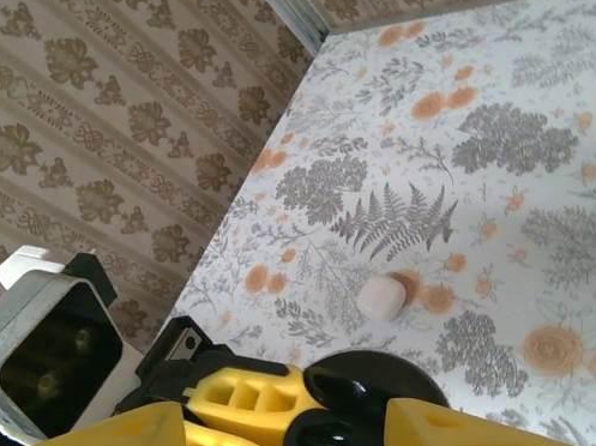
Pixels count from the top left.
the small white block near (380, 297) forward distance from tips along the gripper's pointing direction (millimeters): 322
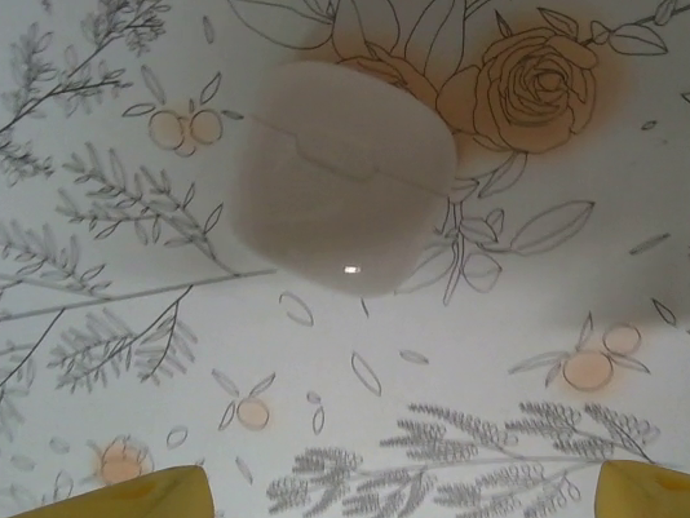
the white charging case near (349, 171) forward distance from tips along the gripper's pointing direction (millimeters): 52
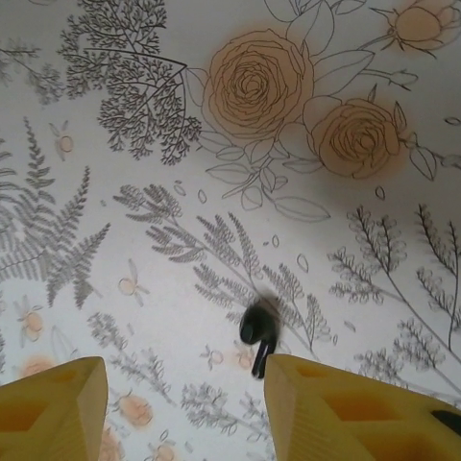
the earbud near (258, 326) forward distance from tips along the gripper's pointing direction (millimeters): 45
